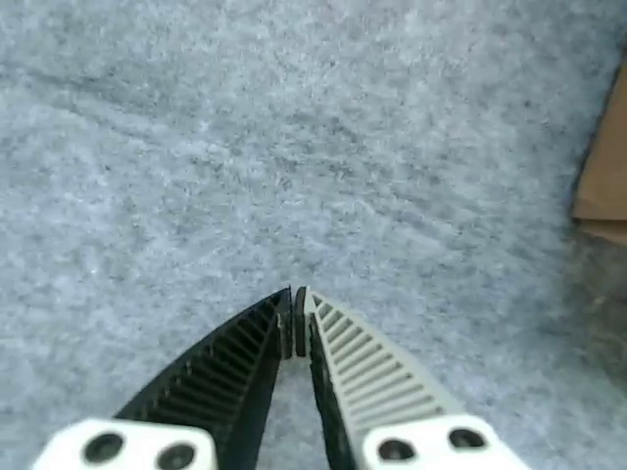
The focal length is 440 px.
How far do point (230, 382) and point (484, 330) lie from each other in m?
0.07

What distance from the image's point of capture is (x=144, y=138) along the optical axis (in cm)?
11.3

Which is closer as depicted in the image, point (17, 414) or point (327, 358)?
point (327, 358)

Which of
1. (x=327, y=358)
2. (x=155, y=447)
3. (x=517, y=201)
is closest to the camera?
(x=155, y=447)

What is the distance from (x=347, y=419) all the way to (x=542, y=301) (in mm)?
70

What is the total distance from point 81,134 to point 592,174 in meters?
0.13

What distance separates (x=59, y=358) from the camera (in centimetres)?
11.6

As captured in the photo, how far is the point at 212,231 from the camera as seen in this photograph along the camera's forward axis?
0.12 metres

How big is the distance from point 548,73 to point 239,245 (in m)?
0.09

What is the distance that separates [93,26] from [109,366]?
8.6 centimetres

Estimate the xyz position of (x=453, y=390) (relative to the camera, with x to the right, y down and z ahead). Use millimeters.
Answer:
(40, 44, 121)

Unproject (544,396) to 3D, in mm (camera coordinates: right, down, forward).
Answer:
(65, 45, 122)

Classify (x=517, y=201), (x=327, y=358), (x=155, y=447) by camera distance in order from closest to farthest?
(x=155, y=447), (x=327, y=358), (x=517, y=201)

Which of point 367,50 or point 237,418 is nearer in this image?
point 237,418

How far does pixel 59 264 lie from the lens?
0.12m

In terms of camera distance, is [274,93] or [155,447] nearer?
[155,447]

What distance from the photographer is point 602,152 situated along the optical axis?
11.1 centimetres

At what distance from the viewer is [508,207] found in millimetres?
117

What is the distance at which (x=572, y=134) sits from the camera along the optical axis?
0.12m

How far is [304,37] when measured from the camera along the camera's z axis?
11.1cm

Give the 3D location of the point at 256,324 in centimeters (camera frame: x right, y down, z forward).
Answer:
(-1.2, 2.3, 10.7)

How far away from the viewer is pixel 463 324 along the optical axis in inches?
4.70

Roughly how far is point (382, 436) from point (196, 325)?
61 millimetres
